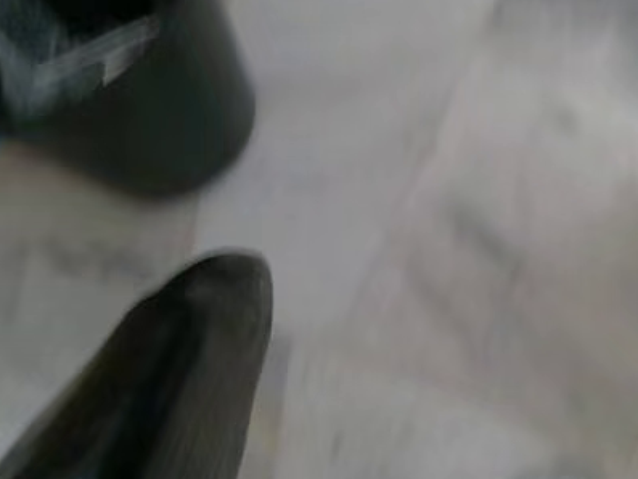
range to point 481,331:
0.695 m
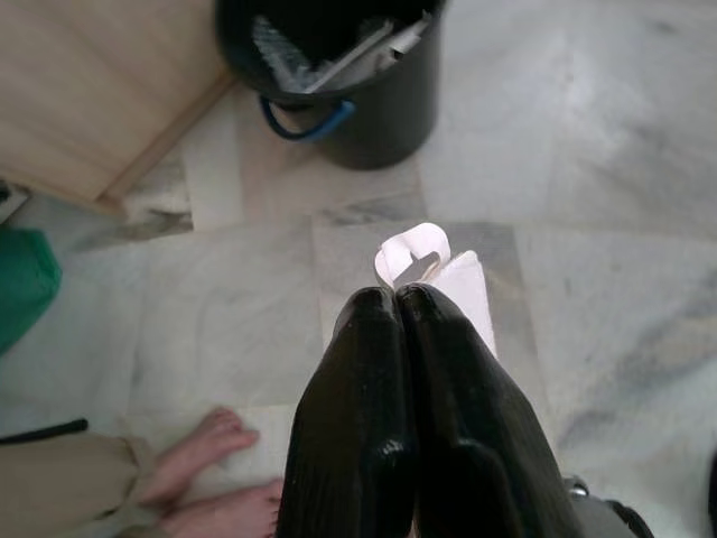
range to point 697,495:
0.582 m
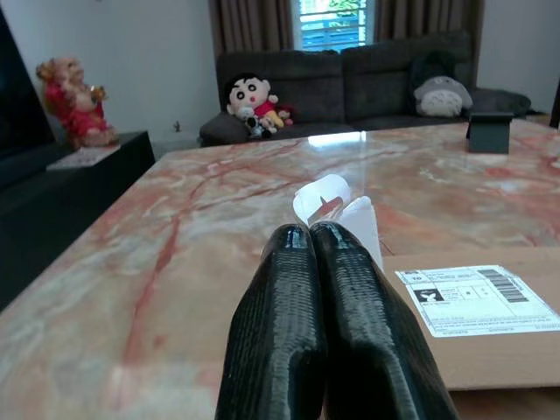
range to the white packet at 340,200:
0.133 m
